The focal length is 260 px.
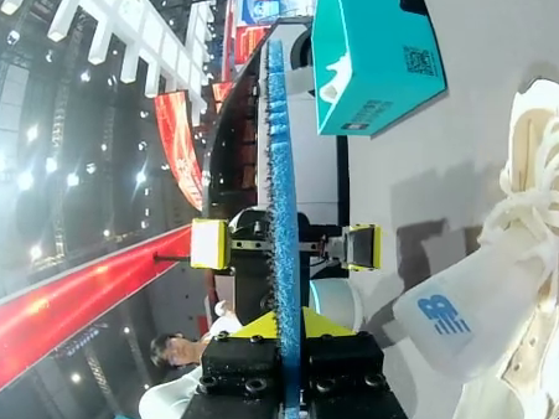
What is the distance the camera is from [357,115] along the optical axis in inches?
17.76

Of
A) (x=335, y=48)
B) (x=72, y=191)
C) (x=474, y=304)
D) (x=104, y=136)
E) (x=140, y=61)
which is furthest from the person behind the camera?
(x=140, y=61)

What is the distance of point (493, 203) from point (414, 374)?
343mm

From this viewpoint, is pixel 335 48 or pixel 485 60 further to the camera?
pixel 335 48

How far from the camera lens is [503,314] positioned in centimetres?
8.0

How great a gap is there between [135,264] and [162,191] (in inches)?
80.86

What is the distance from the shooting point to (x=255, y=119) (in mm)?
2641

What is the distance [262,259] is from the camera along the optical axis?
21.1cm

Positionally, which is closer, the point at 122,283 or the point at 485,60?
the point at 485,60

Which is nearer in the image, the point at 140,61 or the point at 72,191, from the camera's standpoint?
the point at 72,191

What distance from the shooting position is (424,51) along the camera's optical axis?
269mm

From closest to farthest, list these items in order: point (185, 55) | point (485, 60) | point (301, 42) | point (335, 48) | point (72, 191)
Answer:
point (485, 60) → point (335, 48) → point (301, 42) → point (72, 191) → point (185, 55)

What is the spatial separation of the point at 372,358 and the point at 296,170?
2605 mm

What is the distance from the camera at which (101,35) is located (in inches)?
146.74

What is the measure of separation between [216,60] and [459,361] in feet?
25.905

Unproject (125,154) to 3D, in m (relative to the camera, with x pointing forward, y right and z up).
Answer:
(5.266, -3.570, 1.285)

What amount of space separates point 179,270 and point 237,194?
430.1cm

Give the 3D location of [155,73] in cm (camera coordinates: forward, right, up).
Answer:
(575.2, -331.6, 359.4)

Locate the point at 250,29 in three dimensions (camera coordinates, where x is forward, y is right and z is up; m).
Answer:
(5.829, -0.819, 4.833)

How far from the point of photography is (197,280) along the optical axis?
612.5 centimetres

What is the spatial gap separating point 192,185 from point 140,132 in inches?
75.85

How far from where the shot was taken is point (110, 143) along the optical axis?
4821mm

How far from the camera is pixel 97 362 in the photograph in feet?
12.521
